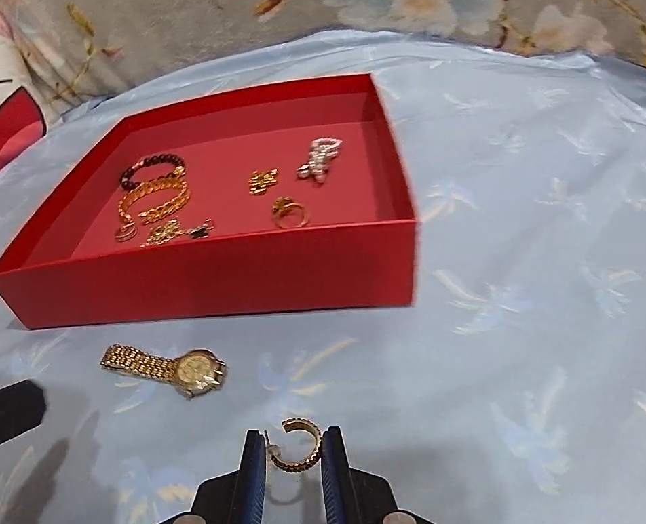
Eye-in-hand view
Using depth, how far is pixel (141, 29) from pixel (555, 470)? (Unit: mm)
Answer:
673
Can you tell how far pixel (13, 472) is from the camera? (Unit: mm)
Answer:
146
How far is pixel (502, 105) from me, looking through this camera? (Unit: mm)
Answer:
362
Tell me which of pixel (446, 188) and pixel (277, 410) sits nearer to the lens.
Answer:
pixel (277, 410)
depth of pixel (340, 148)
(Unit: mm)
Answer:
339
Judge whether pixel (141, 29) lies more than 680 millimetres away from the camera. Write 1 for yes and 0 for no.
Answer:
0
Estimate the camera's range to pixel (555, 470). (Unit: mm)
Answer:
129
